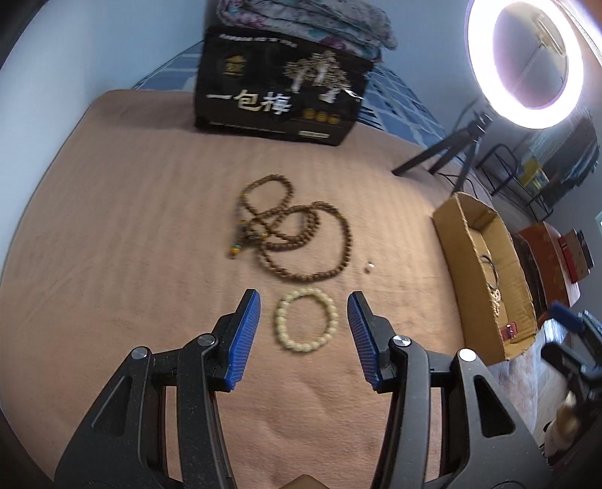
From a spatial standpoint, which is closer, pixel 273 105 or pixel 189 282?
pixel 189 282

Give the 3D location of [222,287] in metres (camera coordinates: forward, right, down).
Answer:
(0.191, -0.069, 0.044)

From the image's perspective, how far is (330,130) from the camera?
32.1 cm

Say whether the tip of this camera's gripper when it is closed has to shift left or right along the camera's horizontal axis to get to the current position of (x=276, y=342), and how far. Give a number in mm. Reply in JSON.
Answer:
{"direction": "left", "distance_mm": 22}

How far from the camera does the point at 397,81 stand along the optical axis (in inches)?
36.75

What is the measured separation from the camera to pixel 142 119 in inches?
10.23

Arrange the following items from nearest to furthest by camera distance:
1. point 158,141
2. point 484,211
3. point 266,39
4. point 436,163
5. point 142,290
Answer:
point 142,290, point 266,39, point 158,141, point 484,211, point 436,163

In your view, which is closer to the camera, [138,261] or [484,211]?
[138,261]

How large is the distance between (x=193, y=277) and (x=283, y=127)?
232 mm

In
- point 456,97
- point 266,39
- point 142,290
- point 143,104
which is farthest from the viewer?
point 456,97

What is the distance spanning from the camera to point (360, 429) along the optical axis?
15.3 cm

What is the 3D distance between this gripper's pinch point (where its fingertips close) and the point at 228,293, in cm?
8.8

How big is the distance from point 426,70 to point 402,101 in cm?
88.0

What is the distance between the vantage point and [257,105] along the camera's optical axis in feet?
0.870

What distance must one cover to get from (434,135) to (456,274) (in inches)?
21.85

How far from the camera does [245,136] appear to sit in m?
0.301

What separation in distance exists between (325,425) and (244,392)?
3.00 inches

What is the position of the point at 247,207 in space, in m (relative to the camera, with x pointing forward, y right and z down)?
(0.229, -0.055, -0.031)

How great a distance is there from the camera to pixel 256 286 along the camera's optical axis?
201 mm

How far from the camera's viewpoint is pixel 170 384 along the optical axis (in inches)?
2.39

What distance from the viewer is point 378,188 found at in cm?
33.0

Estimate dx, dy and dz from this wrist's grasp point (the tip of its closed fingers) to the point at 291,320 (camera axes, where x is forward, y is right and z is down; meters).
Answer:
(0.064, -0.010, 0.038)

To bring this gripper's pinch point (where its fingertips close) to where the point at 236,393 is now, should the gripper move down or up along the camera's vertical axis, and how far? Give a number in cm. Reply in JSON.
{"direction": "down", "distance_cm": 8.9}

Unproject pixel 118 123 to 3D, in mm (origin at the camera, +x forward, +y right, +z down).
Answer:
(242, -284, -176)

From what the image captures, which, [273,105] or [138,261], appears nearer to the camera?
[138,261]

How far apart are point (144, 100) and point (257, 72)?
0.731 ft

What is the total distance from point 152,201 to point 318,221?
0.609 feet
